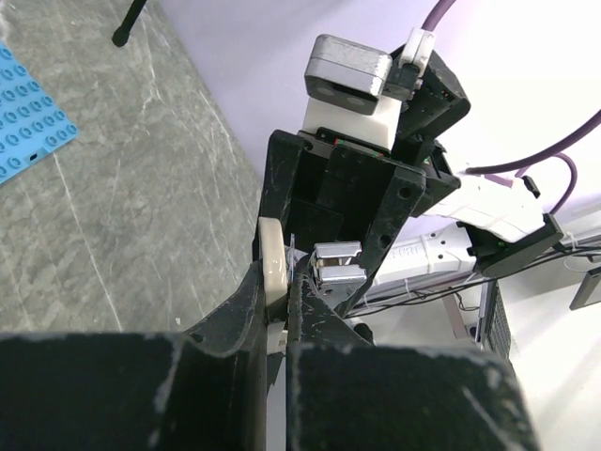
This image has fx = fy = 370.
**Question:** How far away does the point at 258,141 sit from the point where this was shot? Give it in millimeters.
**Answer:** 796 millimeters

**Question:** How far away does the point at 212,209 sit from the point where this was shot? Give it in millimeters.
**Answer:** 592 millimeters

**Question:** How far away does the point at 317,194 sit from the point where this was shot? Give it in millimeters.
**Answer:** 248 millimeters

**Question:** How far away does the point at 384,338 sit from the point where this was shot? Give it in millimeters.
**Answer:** 1034 millimeters

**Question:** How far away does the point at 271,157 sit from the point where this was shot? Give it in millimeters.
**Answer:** 226 millimeters

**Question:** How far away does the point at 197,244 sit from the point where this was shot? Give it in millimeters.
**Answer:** 524 millimeters

